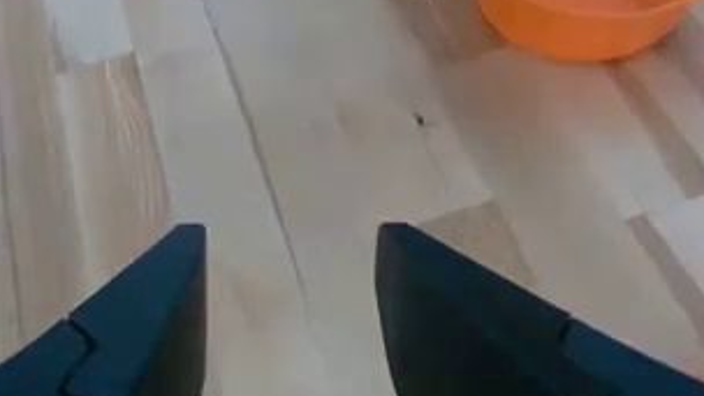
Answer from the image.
Query: Estimate depth: the spot at pixel (x=399, y=172).
A) 132 millimeters B) 343 millimeters C) 213 millimeters D) 554 millimeters
Result: B) 343 millimeters
Query: Compare the spot at pixel (x=33, y=207) with the spot at pixel (x=89, y=309): which one is closer to the camera?
A) the spot at pixel (x=89, y=309) B) the spot at pixel (x=33, y=207)
Result: A) the spot at pixel (x=89, y=309)
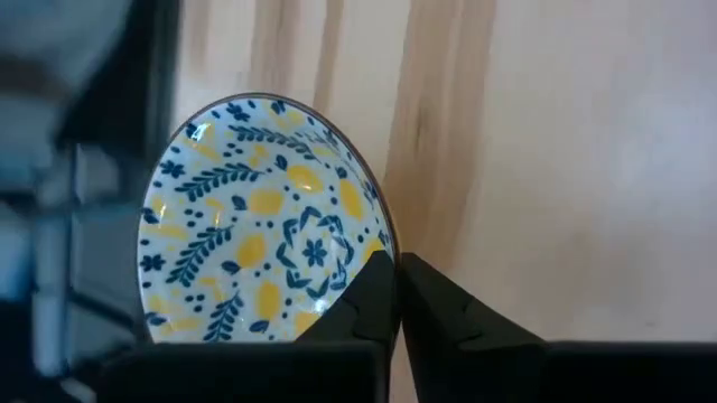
Query: Estimate depth: the spot at pixel (x=568, y=219).
A) 247 millimeters B) 142 millimeters
Result: B) 142 millimeters
Query: Compare the spot at pixel (x=416, y=311) with the spot at pixel (x=627, y=283): which one is closer to the camera?
A) the spot at pixel (x=416, y=311) B) the spot at pixel (x=627, y=283)
Result: A) the spot at pixel (x=416, y=311)
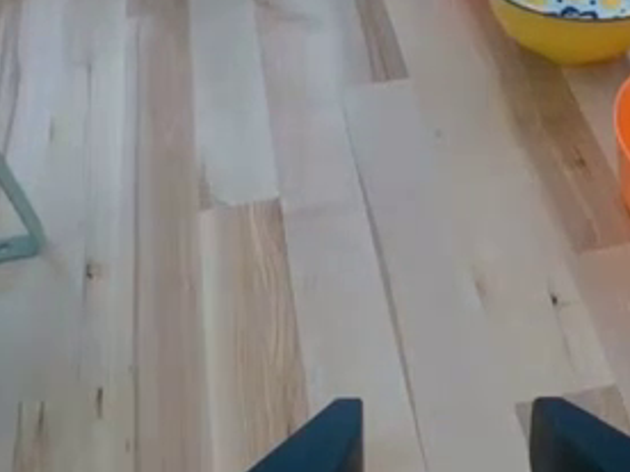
Query: Estimate depth: the spot at pixel (x=51, y=290).
A) 385 millimeters B) 835 millimeters C) 1812 millimeters D) 177 millimeters
Result: A) 385 millimeters
